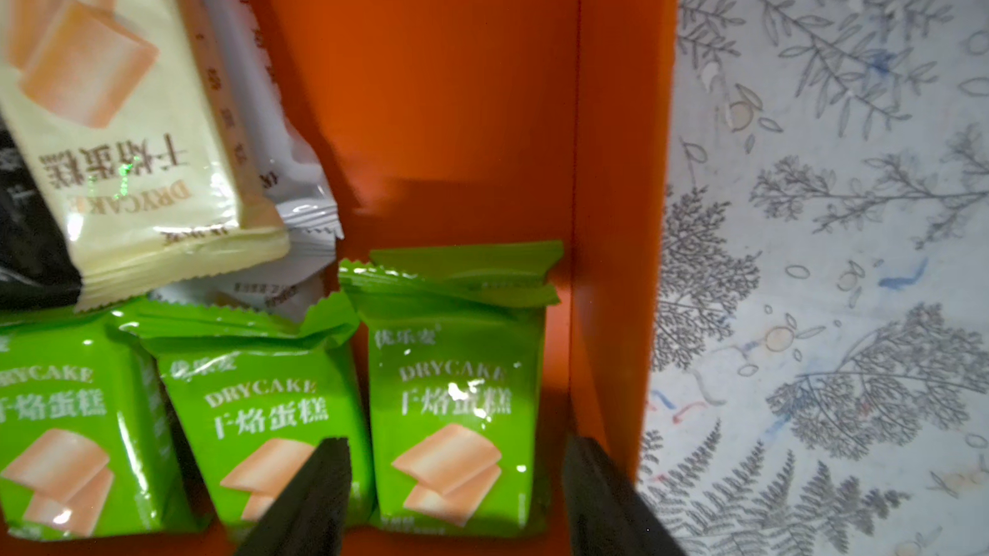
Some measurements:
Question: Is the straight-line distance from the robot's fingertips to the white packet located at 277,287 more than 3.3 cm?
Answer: yes

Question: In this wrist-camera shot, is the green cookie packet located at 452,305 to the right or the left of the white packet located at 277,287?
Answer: right

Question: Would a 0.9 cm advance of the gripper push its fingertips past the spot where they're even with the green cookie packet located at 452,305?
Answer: no

